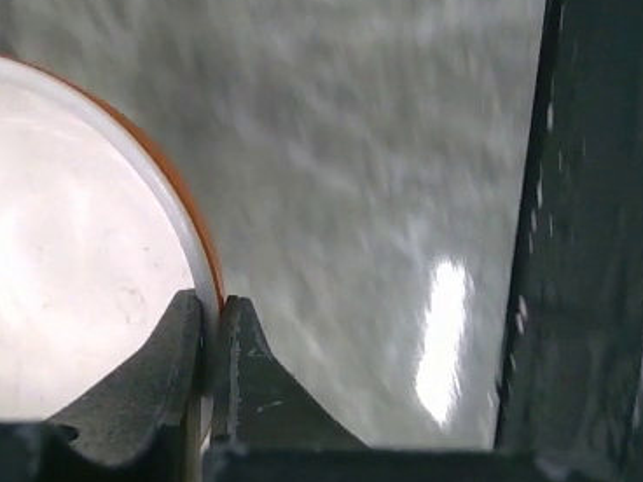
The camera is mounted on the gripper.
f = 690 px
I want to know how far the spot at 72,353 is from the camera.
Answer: around 17.9 cm
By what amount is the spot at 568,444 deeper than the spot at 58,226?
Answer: around 19.1 cm
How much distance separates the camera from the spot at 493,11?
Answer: around 34.8 cm
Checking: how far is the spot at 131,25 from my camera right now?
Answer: around 34.6 cm
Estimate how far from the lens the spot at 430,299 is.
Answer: around 35.8 cm
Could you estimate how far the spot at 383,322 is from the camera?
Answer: around 35.9 cm
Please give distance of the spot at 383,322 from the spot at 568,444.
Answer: around 11.2 cm
